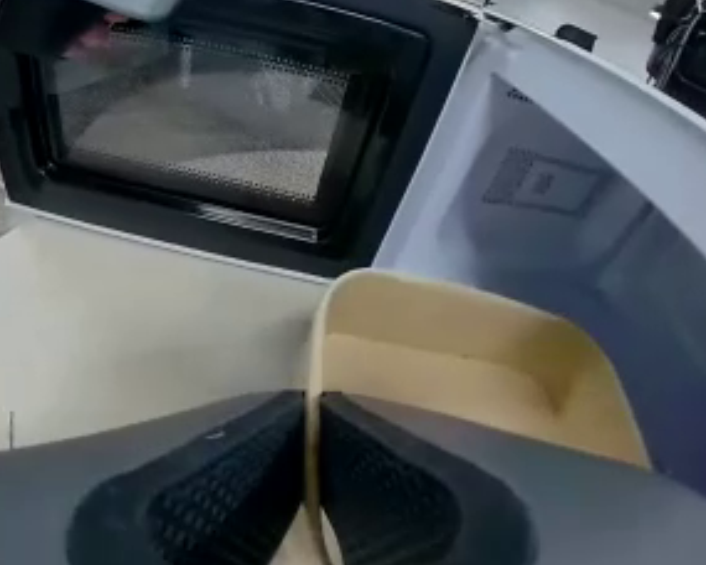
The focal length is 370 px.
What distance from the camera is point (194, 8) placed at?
0.167 m

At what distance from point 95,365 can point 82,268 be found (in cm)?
9.4

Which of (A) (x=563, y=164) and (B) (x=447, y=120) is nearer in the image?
(B) (x=447, y=120)

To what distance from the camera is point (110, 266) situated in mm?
287

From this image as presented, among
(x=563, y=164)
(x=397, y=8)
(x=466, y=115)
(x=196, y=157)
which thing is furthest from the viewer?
(x=563, y=164)

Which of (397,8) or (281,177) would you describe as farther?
(281,177)

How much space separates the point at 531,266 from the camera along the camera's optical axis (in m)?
0.358

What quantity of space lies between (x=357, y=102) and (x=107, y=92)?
0.179 metres

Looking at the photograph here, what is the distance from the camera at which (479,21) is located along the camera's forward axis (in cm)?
17.7

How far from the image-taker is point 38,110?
211mm

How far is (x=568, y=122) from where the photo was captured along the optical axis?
14.5 centimetres

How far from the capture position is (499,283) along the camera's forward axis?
0.342 metres

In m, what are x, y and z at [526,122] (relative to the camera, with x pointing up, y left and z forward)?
(0.108, -0.124, 0.236)

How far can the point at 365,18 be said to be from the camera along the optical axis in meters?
0.176

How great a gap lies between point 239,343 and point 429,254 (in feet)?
0.552

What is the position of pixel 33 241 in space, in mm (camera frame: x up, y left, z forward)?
(25, 287, 270)

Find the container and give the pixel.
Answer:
(461, 358)

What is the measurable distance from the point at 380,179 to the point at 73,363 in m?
0.258
